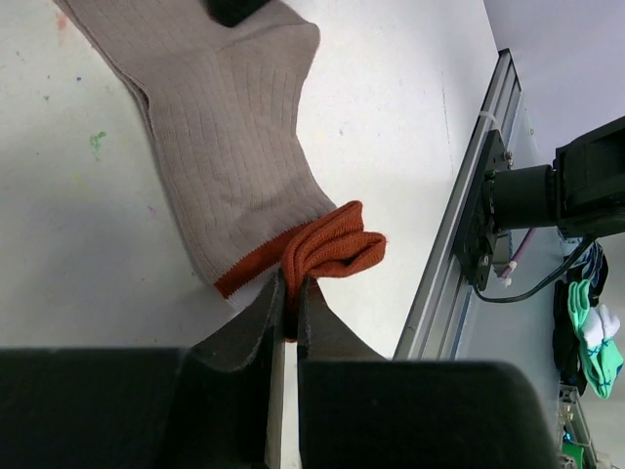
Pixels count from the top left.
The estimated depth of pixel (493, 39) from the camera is 20 inches.
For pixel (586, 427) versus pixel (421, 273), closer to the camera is pixel (421, 273).
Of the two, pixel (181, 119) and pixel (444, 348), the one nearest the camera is pixel (181, 119).
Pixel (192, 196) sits 6 inches from the camera.
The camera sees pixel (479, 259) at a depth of 14 inches.
